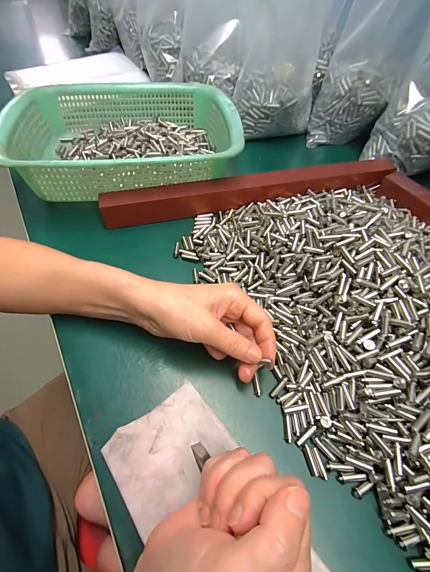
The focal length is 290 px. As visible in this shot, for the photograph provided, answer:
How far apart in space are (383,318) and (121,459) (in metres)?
0.243

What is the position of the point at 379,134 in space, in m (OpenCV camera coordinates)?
(0.244, -0.227, 0.417)

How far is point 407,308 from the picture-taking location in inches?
10.00

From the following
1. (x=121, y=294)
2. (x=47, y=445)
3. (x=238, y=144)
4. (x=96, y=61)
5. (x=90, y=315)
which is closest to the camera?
(x=121, y=294)

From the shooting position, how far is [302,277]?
30.7 cm

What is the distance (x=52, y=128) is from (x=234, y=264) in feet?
1.223

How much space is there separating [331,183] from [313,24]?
223 millimetres

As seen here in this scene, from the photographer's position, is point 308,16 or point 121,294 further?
point 308,16

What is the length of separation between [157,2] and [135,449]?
712 mm

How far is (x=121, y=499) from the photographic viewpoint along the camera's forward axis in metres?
0.214

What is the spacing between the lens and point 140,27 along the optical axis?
540 mm

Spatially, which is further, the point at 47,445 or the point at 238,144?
the point at 47,445

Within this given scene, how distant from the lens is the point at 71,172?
1.038ft

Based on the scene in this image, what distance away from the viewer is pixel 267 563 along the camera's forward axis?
0.404 ft

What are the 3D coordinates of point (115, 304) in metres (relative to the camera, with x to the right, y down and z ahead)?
(-0.087, 0.015, 0.248)

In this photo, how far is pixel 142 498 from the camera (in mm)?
214

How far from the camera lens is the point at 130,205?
13.23 inches

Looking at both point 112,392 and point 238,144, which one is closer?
point 112,392

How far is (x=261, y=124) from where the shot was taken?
45.0 cm

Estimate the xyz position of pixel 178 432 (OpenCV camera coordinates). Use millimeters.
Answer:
(-30, 118, 240)

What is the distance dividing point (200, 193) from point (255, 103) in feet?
0.667

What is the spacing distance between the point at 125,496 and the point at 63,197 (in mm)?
322

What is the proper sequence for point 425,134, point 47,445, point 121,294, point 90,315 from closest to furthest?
point 121,294
point 90,315
point 425,134
point 47,445
